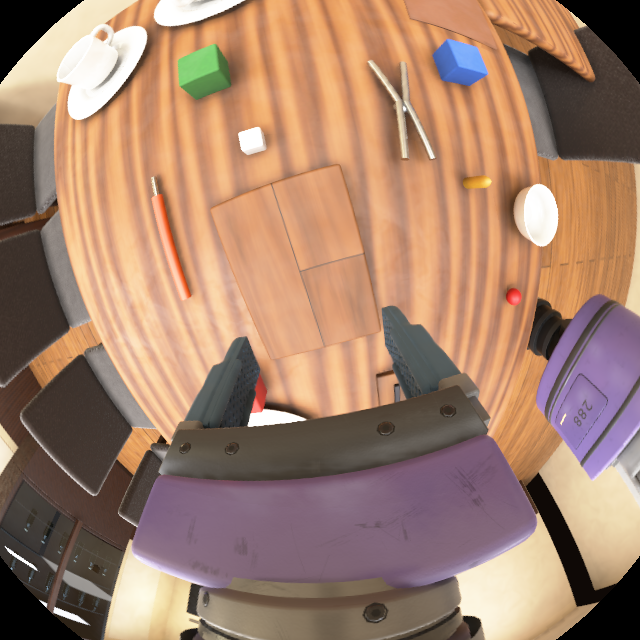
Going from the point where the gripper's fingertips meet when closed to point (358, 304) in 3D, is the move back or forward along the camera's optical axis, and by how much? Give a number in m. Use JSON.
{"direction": "forward", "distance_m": 0.144}

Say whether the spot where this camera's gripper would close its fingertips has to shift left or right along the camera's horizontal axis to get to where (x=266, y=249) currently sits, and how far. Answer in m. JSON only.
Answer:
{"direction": "left", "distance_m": 0.060}

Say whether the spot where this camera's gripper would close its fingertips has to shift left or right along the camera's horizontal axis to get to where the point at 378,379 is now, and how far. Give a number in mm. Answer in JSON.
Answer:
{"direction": "right", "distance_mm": 91}

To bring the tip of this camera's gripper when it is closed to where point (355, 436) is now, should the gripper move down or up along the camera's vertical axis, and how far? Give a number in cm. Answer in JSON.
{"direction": "down", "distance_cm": 1.6}

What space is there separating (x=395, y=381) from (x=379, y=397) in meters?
0.039

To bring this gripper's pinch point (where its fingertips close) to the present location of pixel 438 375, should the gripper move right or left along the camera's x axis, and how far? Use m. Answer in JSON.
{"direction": "right", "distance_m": 0.046}

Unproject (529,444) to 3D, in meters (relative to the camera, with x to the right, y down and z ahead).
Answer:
(2.760, 1.640, 1.986)

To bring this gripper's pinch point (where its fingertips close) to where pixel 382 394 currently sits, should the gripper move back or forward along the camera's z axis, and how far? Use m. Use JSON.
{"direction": "forward", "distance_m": 0.211}

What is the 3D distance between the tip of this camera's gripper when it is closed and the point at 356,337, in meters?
0.172

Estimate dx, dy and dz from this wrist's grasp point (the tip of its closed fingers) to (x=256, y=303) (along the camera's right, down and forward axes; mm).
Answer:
(-78, -34, 140)

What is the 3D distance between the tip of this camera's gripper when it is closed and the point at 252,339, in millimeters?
199

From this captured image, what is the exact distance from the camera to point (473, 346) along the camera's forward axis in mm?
347

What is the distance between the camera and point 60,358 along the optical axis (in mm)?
1229

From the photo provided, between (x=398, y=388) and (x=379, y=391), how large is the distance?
31 millimetres

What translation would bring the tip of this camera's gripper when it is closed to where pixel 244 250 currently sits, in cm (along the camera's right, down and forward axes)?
(-8.7, -9.5, 11.1)

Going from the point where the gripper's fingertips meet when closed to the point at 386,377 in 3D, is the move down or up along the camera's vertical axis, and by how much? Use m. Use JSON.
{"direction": "down", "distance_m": 0.074}

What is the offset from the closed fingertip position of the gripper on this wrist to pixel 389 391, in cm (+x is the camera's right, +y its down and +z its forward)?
(11.3, 10.1, 20.9)

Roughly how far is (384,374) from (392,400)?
0.193 ft

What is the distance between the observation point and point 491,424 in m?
0.454

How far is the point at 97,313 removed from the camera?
0.300 metres
